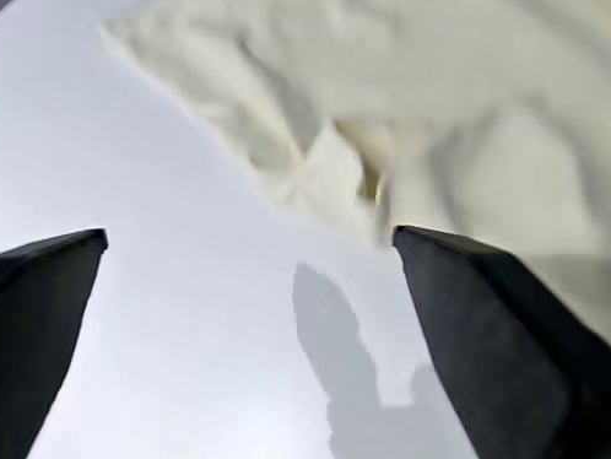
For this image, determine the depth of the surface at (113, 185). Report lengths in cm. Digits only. 24.0
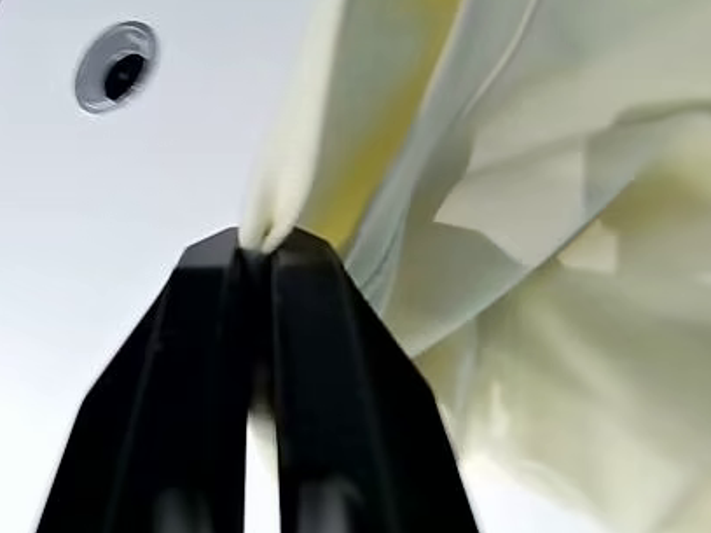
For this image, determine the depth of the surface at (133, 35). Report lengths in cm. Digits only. 30.0
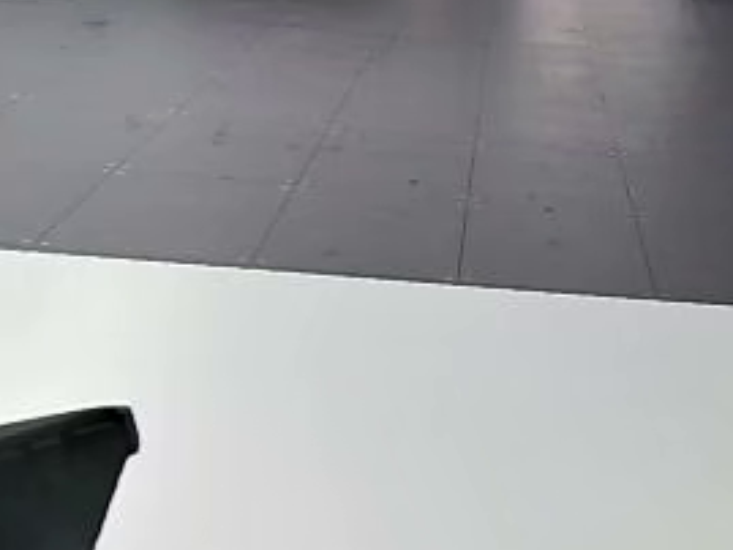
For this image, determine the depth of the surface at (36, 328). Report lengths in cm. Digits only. 44.4
